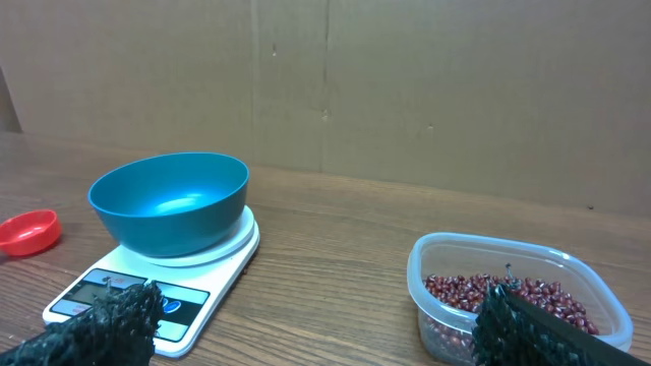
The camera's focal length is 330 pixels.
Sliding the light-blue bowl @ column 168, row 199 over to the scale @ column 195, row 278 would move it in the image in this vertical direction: down.
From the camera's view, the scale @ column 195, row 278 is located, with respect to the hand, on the left.
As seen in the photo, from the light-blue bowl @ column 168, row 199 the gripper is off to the right.
